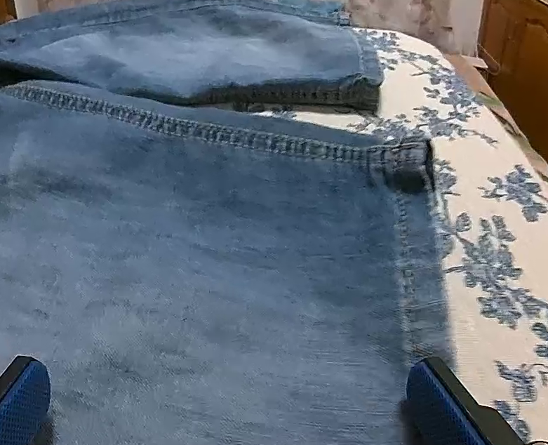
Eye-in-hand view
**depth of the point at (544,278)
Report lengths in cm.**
16.0cm

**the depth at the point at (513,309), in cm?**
14.7cm

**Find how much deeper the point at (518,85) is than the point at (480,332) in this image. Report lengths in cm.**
143.8cm

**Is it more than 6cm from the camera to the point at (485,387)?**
yes

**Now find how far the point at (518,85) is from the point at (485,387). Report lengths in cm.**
185.5cm

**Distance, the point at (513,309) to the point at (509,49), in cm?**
192.8cm

